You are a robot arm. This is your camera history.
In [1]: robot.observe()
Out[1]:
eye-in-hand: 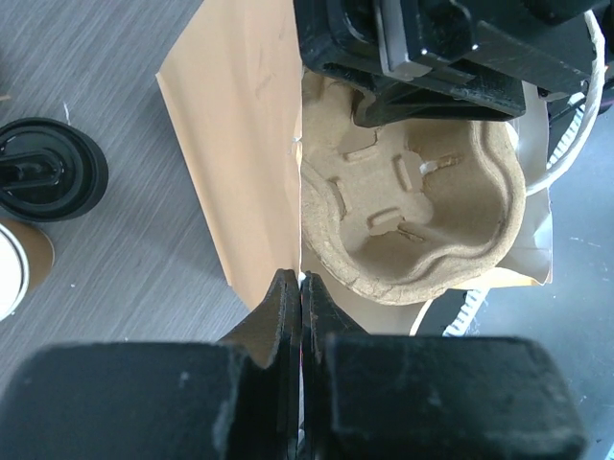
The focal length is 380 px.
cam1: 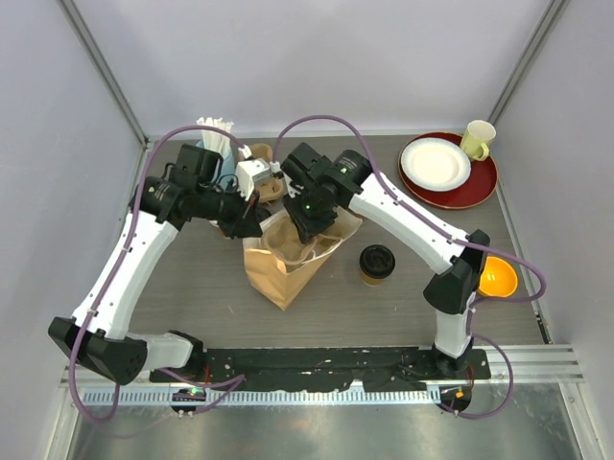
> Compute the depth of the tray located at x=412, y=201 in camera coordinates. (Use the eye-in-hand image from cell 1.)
About 204 mm.
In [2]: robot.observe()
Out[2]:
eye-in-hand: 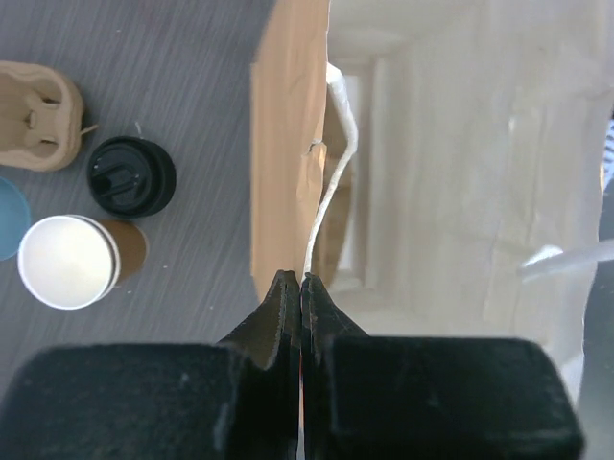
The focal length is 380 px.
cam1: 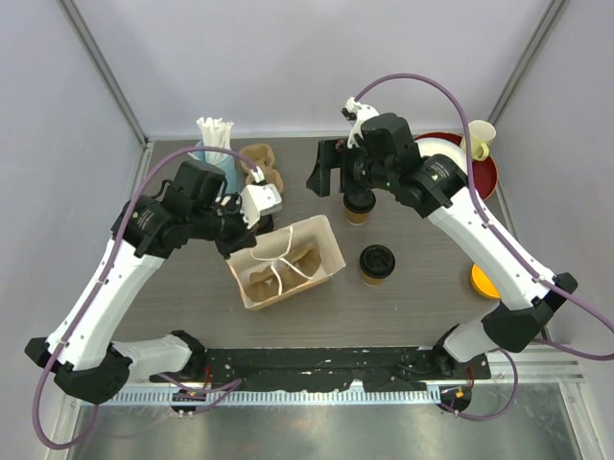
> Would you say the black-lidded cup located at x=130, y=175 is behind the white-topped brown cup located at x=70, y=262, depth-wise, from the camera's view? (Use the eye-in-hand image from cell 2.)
Yes.
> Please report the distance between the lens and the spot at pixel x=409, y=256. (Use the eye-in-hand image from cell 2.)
About 320 mm.
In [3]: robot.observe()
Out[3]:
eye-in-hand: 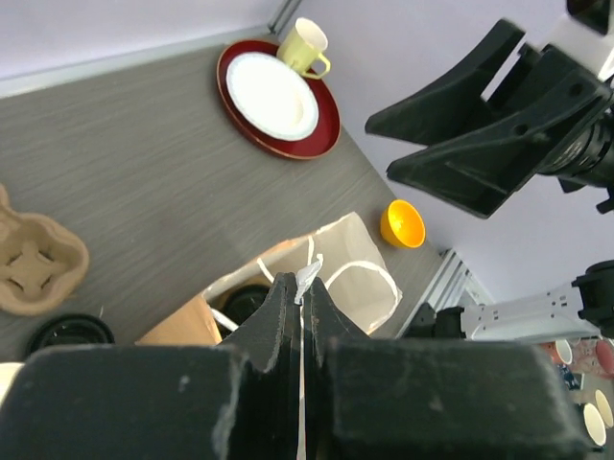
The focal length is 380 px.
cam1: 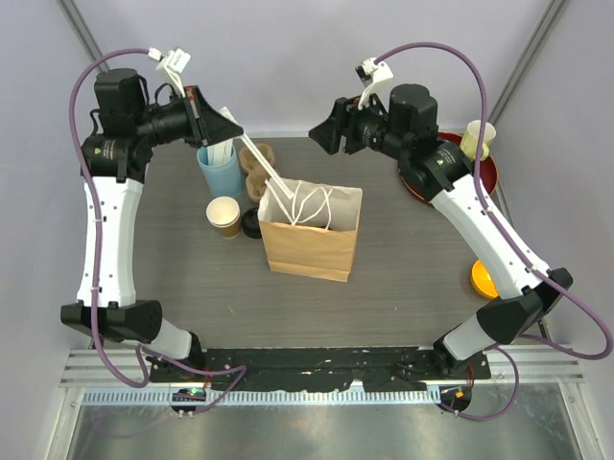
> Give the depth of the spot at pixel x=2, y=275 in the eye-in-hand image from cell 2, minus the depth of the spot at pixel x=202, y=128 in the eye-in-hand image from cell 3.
-233 mm.
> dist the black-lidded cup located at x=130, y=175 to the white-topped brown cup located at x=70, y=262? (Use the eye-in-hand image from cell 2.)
About 108 mm.
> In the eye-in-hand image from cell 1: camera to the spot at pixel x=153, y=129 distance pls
About 366 mm.
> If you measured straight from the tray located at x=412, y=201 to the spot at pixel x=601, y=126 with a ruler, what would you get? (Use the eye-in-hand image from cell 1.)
About 484 mm.
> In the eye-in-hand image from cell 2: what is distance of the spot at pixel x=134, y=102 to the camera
About 427 mm.
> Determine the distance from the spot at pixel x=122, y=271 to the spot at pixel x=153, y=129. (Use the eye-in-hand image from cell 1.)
About 143 mm.
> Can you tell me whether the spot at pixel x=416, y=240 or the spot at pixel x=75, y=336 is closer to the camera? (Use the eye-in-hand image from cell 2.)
The spot at pixel x=416, y=240.
